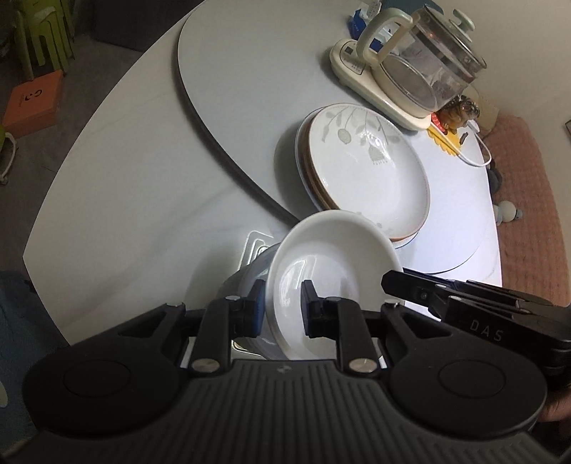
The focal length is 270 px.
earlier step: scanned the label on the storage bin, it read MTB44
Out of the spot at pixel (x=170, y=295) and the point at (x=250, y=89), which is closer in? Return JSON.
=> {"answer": "spot at pixel (x=170, y=295)"}
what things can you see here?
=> table, bowls, plates, glass pot, black gripper
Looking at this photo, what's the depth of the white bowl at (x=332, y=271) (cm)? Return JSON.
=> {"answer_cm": 19.2}
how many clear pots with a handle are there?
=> one
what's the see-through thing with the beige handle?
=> a glass coffee pot
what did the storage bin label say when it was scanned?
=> MTB44
